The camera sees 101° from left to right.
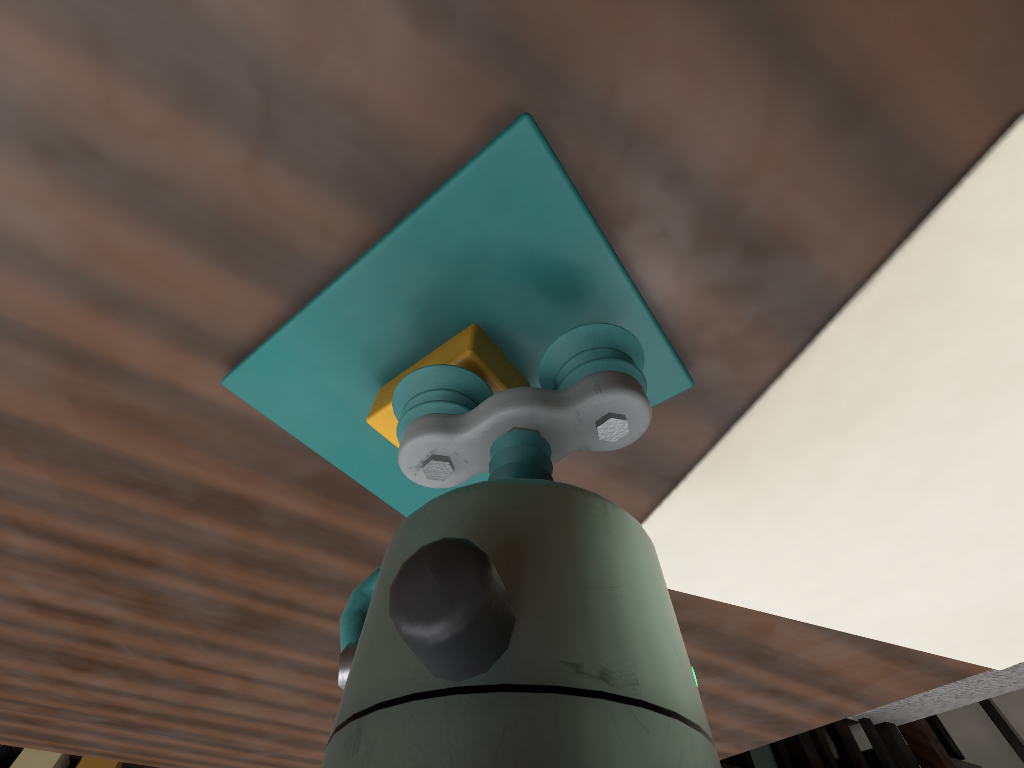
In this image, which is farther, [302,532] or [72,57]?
[302,532]

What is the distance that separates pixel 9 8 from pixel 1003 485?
0.42 metres

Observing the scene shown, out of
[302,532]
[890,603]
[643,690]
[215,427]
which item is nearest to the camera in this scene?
[643,690]

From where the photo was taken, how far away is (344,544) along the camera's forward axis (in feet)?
0.83

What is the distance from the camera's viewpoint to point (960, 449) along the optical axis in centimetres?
19.8

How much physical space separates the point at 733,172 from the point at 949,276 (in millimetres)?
91

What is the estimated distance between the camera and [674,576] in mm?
263

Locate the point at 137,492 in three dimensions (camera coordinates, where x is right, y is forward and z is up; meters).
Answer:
(-0.204, 0.229, -0.059)

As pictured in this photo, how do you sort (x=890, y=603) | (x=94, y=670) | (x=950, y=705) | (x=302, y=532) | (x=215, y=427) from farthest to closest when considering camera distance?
(x=950, y=705), (x=94, y=670), (x=890, y=603), (x=302, y=532), (x=215, y=427)

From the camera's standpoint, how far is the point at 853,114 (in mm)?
125

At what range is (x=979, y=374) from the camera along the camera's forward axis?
0.17 m

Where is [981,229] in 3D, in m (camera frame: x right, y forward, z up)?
(0.157, 0.140, 0.052)

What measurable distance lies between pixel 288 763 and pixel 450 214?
707mm

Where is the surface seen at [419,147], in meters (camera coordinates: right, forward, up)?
(-0.029, 0.132, 0.074)

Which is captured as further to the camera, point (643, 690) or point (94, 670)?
point (94, 670)

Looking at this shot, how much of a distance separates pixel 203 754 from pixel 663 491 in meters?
0.66

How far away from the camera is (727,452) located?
0.20 m

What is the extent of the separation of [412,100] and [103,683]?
1.844 ft

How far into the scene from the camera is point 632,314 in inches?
6.00

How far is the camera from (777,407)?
18.5cm

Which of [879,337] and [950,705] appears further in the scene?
[950,705]

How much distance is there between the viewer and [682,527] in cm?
23.5

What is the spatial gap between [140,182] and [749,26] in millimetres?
191
